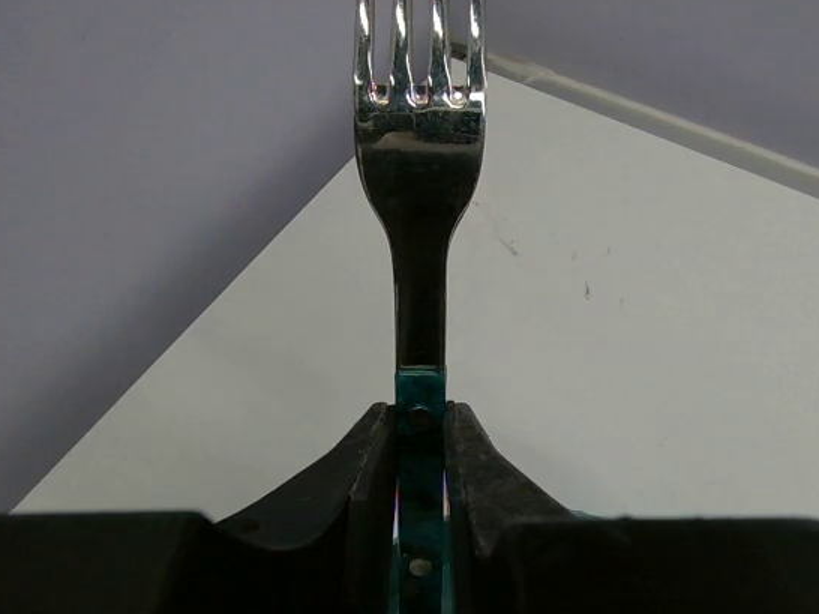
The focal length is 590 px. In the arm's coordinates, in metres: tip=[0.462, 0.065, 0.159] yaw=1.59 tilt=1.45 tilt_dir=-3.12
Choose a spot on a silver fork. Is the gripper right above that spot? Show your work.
Silver fork: at (420, 131)
Where the gripper would land: (420, 413)
Offset right in the image ≈ 0.004 m
Offset up in the image ≈ 0.025 m
Image right, in the arm's axes = (cos(yaw), sin(yaw)) = (cos(1.59), sin(1.59)) = (-0.019, 1.000)
Image up, in the arm's axes = (-sin(yaw), cos(yaw)) = (-1.000, -0.019)
Move = offset right * image right + offset up * image up = 0.004 * (-0.019, 1.000) + 0.025 * (-1.000, -0.019) = (-0.025, 0.004) m
New position = tip + move = (0.462, 0.065) + (-0.025, 0.004) = (0.437, 0.069) m
Distance to move = sqrt((-0.025)^2 + 0.004^2) = 0.025 m
Lined up (within 0.02 m)? 0.025 >= 0.02, so no
